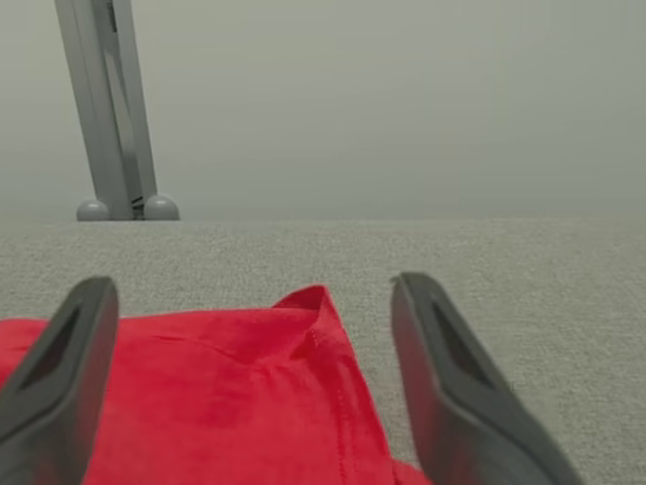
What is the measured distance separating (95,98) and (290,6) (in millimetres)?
225

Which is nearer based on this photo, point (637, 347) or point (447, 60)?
point (637, 347)

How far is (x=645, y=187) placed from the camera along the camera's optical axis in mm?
731

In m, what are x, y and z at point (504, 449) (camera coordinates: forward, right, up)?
(0.076, 0.019, -0.022)

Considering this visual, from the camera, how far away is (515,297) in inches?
14.81

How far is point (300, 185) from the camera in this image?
29.35 inches

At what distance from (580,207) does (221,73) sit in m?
0.399

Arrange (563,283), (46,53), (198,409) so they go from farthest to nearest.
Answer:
(46,53), (563,283), (198,409)

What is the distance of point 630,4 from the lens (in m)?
0.637

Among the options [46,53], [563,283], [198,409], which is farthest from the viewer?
[46,53]

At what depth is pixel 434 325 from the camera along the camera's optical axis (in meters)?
0.093

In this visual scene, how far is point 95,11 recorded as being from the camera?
655mm

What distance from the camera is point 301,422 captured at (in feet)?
0.793

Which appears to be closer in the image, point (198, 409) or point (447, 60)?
point (198, 409)

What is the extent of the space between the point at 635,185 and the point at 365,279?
1.502 feet

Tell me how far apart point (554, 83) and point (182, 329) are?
535mm

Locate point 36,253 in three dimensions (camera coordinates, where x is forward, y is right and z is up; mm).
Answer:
(416, -183, -7)

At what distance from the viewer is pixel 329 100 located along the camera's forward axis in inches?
27.24

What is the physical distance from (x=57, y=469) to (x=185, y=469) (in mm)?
144

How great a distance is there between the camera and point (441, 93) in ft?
2.250

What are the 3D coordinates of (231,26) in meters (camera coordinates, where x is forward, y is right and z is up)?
(0.655, -0.091, 0.210)

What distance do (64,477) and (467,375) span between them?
0.052 metres

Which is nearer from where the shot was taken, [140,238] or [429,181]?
[140,238]
